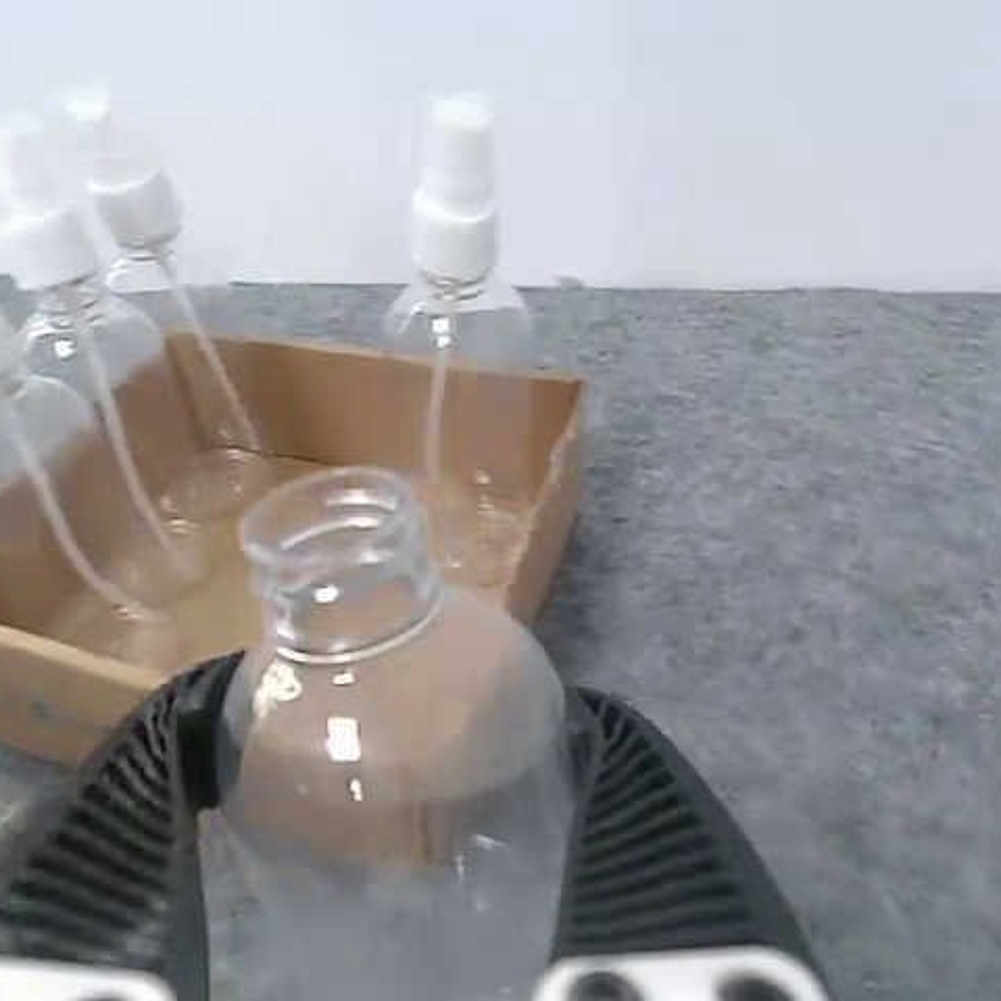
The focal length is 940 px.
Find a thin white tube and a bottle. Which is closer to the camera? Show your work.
Thin white tube: pixel (163, 259), depth ≈ 29.9 cm
Bottle: pixel (395, 776), depth ≈ 10.5 cm
Depths: 10.5 < 29.9
Answer: bottle
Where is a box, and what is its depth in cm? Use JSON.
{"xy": [330, 405], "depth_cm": 34.7}
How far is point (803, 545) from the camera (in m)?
0.30
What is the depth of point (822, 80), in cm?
38.4
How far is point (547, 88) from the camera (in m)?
0.41
